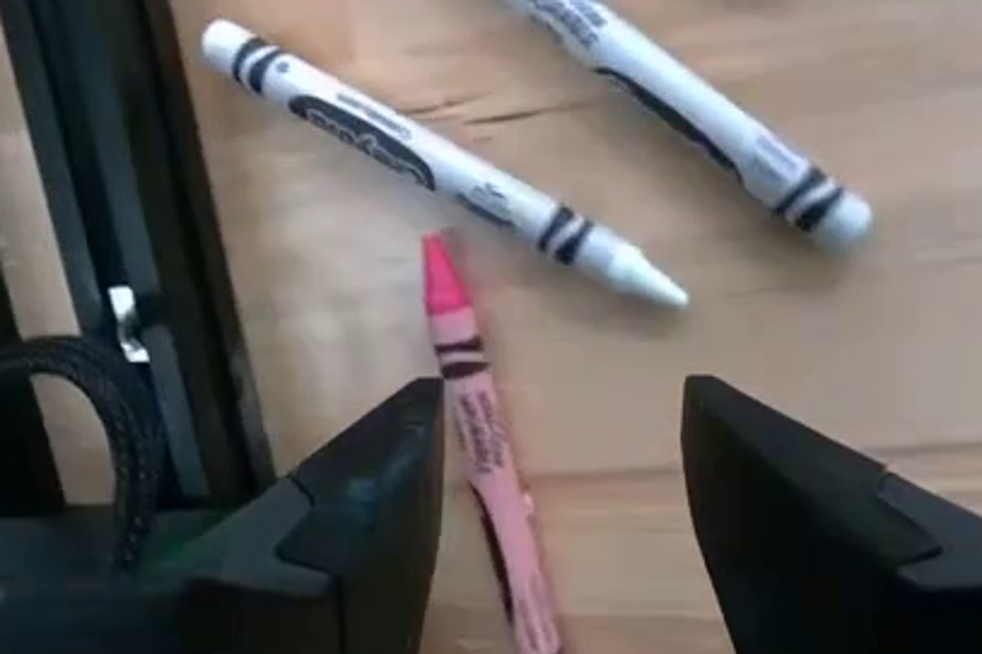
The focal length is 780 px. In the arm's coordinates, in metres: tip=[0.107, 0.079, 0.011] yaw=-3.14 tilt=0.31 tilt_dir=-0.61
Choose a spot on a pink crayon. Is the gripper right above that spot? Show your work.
Pink crayon: at (452, 319)
Going straight down, the gripper lands at: (595, 365)
Error right in the picture ≈ -0.025 m
Error up in the picture ≈ 0.008 m
Picture right, in the arm's axes = (cos(yaw), sin(yaw)) = (cos(-3.14), sin(-3.14)) = (-1.000, -0.002)
Picture up, in the arm's axes = (-sin(yaw), cos(yaw)) = (0.002, -1.000)
Move = error right × picture right + error up × picture up = -0.025 × (-1.000, -0.002) + 0.008 × (0.002, -1.000) = (0.025, -0.008) m
Target = tip + move = (0.107, 0.079) + (0.025, -0.008) = (0.132, 0.071) m
Distance to move = √(0.025² + (-0.008)²) = 0.026 m
Lined up (within 0.02 m)? 0.026 ≥ 0.02, so no
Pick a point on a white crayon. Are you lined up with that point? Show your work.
White crayon: at (408, 150)
Going straight down, the gripper lands at: (595, 365)
Error right in the picture ≈ -0.031 m
Error up in the picture ≈ 0.037 m
Picture right, in the arm's axes = (cos(yaw), sin(yaw)) = (cos(-3.14), sin(-3.14)) = (-1.000, -0.002)
Picture up, in the arm's axes = (-sin(yaw), cos(yaw)) = (0.002, -1.000)
Move = error right × picture right + error up × picture up = -0.031 × (-1.000, -0.002) + 0.037 × (0.002, -1.000) = (0.031, -0.037) m
Target = tip + move = (0.107, 0.079) + (0.031, -0.037) = (0.138, 0.042) m
Distance to move = √(0.031² + (-0.037)²) = 0.048 m
Lined up (within 0.02 m)? 0.048 ≥ 0.02, so no
